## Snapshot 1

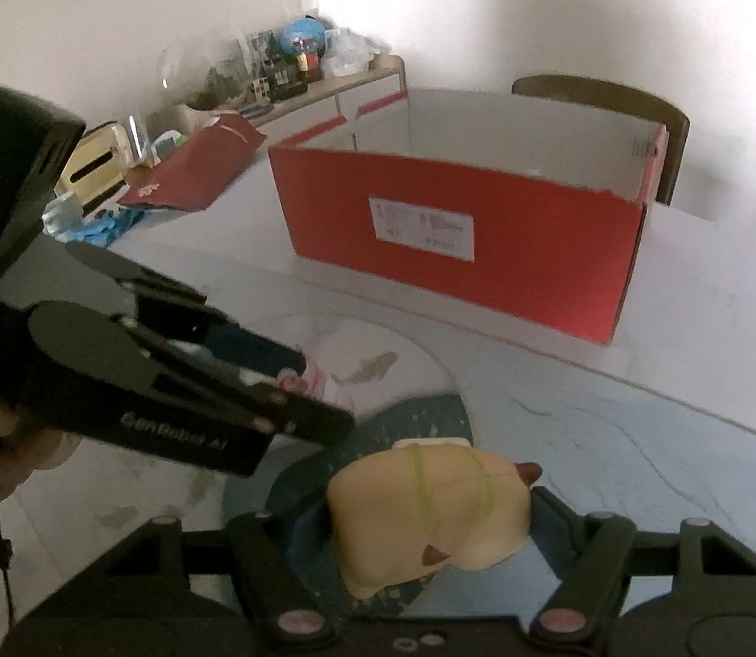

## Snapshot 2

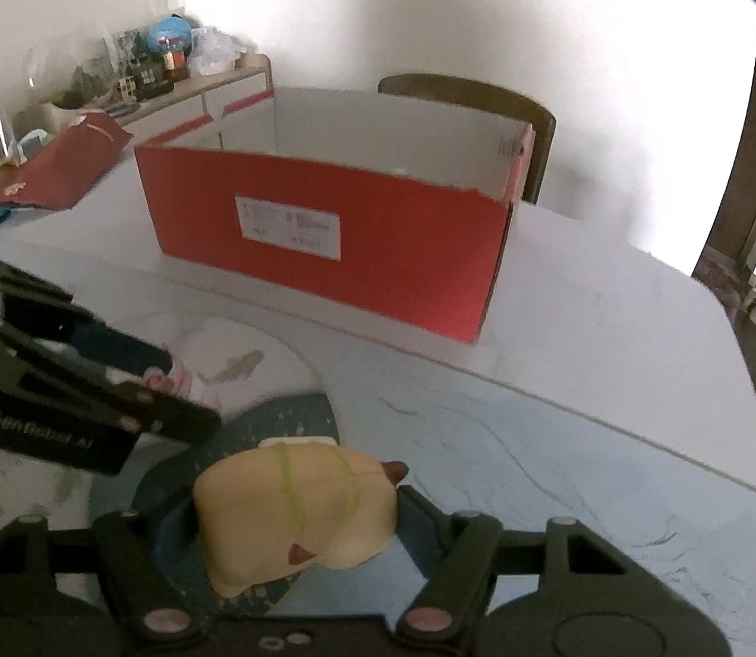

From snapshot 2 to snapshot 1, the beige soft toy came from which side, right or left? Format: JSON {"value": "left"}
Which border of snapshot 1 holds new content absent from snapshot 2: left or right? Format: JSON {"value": "left"}
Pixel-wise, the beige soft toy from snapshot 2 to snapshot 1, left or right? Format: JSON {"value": "right"}
